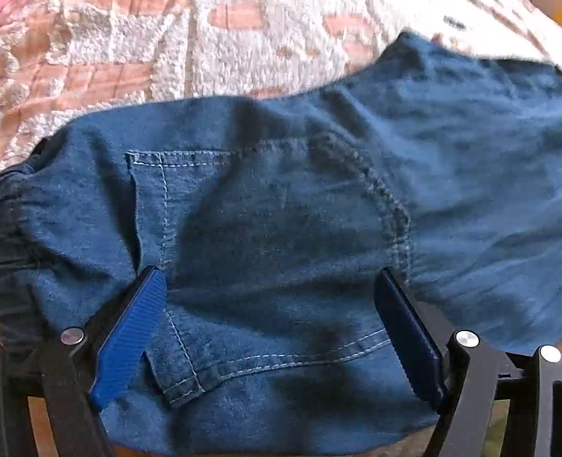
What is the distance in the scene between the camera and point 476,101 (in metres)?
0.19

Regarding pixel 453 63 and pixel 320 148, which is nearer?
pixel 320 148

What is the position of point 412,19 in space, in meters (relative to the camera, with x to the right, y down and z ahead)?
(0.134, -0.201, 0.251)

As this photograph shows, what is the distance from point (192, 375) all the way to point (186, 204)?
0.07m

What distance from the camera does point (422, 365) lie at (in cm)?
7.6

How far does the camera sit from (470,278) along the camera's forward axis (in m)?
0.14

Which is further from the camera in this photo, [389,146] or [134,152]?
[389,146]

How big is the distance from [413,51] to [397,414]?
219mm

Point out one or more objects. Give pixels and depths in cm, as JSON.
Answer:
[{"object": "elastic waistband", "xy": [6, 234], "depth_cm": 9.3}]

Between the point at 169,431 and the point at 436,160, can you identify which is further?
the point at 436,160

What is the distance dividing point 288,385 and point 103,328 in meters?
0.07

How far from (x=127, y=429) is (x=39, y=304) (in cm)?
5.8

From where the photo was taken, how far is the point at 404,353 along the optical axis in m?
0.09

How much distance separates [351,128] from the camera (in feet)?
0.52

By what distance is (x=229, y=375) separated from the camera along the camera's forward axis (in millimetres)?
112

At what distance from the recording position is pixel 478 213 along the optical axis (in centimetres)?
16.1

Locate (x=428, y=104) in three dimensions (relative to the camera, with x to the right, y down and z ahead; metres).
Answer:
(0.093, -0.075, 0.176)

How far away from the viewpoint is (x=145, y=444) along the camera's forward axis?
0.323 feet
